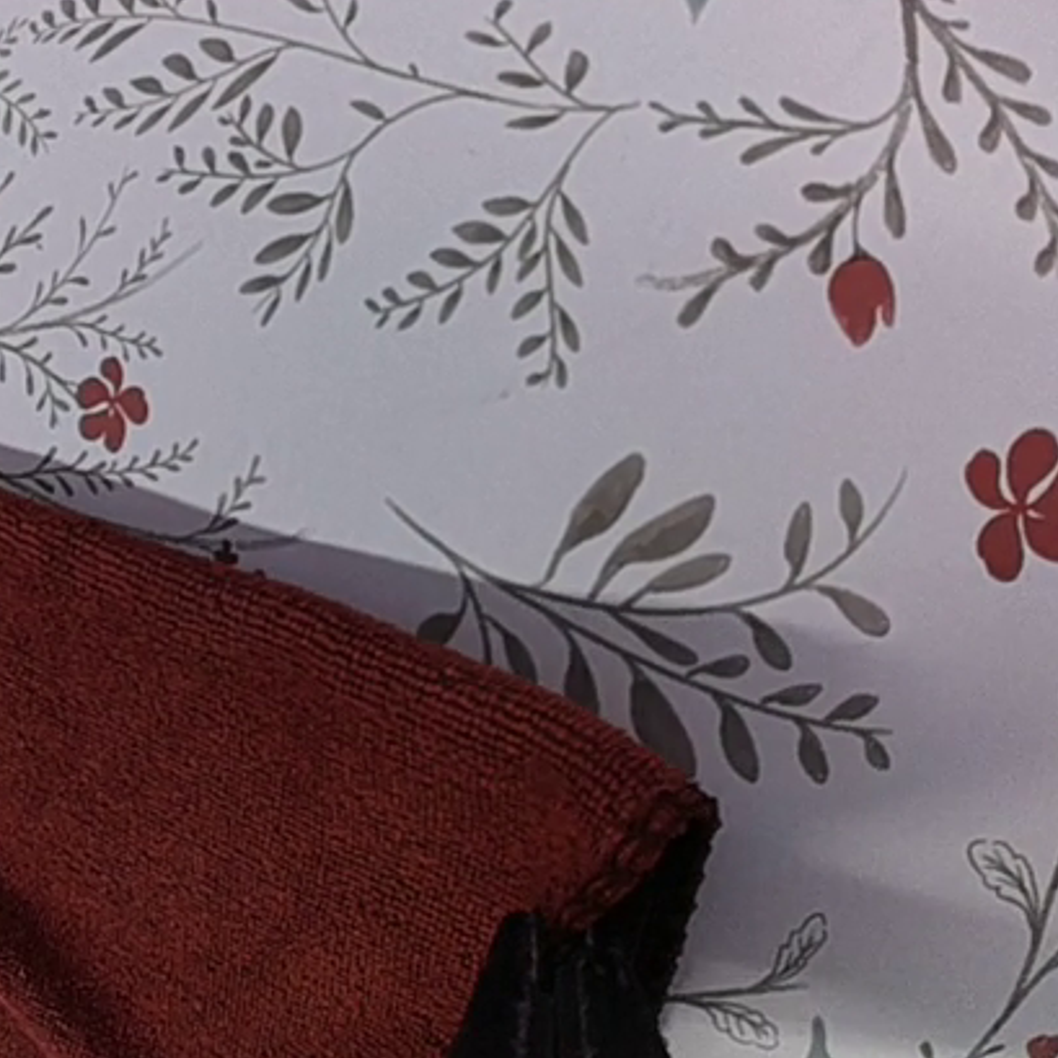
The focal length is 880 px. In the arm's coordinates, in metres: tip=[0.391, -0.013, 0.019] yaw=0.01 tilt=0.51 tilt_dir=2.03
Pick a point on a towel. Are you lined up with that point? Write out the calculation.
Towel: pixel (135, 829)
Where the gripper would land: (578, 902)
Offset right in the picture ≈ -0.065 m
Offset up in the picture ≈ 0.005 m
Picture right, in the arm's axes = (cos(yaw), sin(yaw)) = (cos(0.01), sin(0.01)) = (1.000, 0.010)
Picture up, in the arm's axes = (-sin(yaw), cos(yaw)) = (-0.010, 1.000)
Move = offset right × picture right + offset up × picture up = -0.065 × (1.000, 0.010) + 0.005 × (-0.010, 1.000) = (-0.065, 0.004) m
New position = tip + move = (0.391, -0.013) + (-0.065, 0.004) = (0.326, -0.009) m
Length of the move = √((-0.065)² + 0.004²) = 0.065 m
Lined up (within 0.02 m)? 0.065 ≥ 0.02, so no
